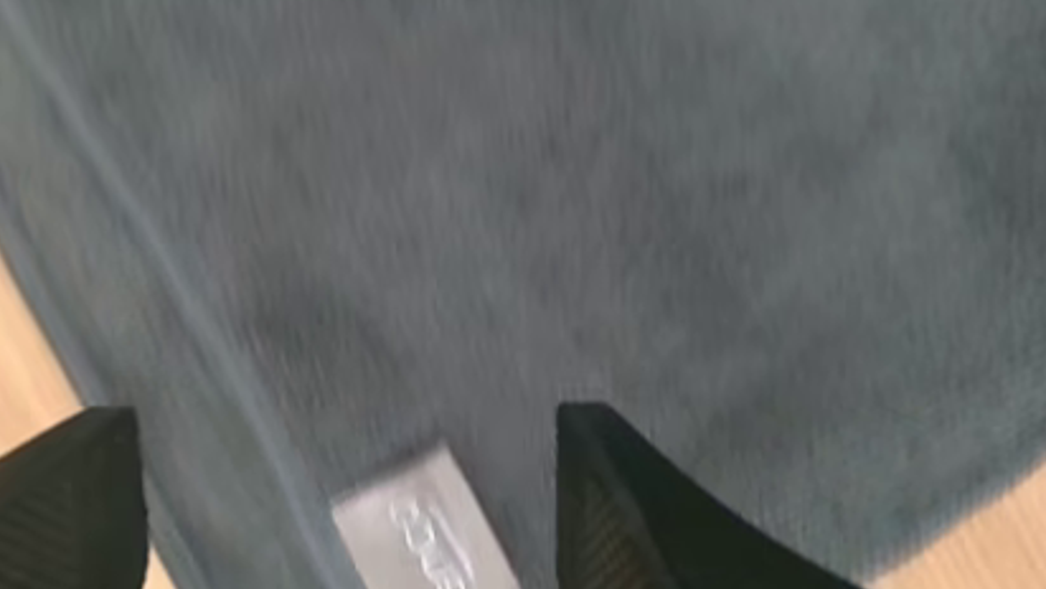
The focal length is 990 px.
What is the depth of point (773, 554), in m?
0.076
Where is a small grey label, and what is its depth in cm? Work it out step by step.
Pixel: (417, 534)
Edge pixels: (366, 586), (486, 526)
Apparent span = √((486 - 366)² + (586 - 526)²) = 134 px
Real span ≈ 2.5 cm
Depth = focal length · real span / apparent span = 990 · 2.5 / 134 = 18.5 cm
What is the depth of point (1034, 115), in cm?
23.3
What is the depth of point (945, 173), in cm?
22.5
